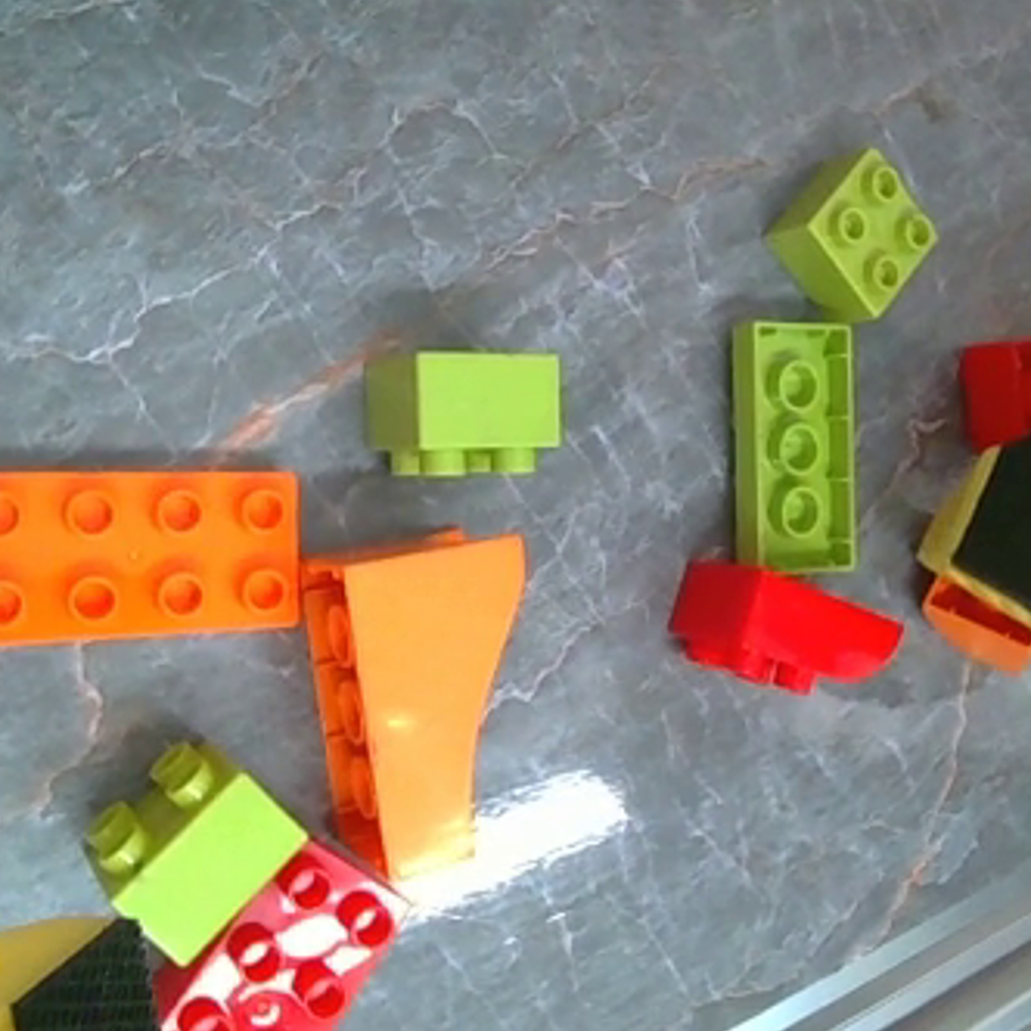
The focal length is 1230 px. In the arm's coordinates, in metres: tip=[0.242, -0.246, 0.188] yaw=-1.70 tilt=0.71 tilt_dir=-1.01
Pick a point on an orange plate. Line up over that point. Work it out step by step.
Orange plate: pixel (128, 554)
Spot straight below the gripper: (147, 685)
Offset right in the picture ≈ -0.004 m
Offset up in the picture ≈ 0.027 m
Picture right, in the arm's axes = (cos(yaw), sin(yaw)) = (cos(-1.70), sin(-1.70)) = (-0.129, -0.992)
Picture up, in the arm's axes = (-sin(yaw), cos(yaw)) = (0.992, -0.129)
Move = offset right × picture right + offset up × picture up = -0.004 × (-0.129, -0.992) + 0.027 × (0.992, -0.129) = (0.027, 0.000) m
New position = tip + move = (0.242, -0.246) + (0.027, 0.000) = (0.269, -0.246) m
Length of the move = √(0.027² + 0.000²) = 0.027 m
Already lined up (within 0.02 m)? 0.027 ≥ 0.02, so no
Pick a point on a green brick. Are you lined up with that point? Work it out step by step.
Green brick: pixel (793, 439)
Spot straight below the gripper: (147, 685)
Offset right in the picture ≈ 0.159 m
Offset up in the picture ≈ 0.050 m
Picture right, in the arm's axes = (cos(yaw), sin(yaw)) = (cos(-1.70), sin(-1.70)) = (-0.129, -0.992)
Picture up, in the arm's axes = (-sin(yaw), cos(yaw)) = (0.992, -0.129)
Move = offset right × picture right + offset up × picture up = 0.159 × (-0.129, -0.992) + 0.050 × (0.992, -0.129) = (0.029, -0.164) m
New position = tip + move = (0.242, -0.246) + (0.029, -0.164) = (0.271, -0.410) m
Length of the move = √(0.029² + (-0.164)²) = 0.167 m
Lined up (within 0.02 m)? 0.167 ≥ 0.02, so no
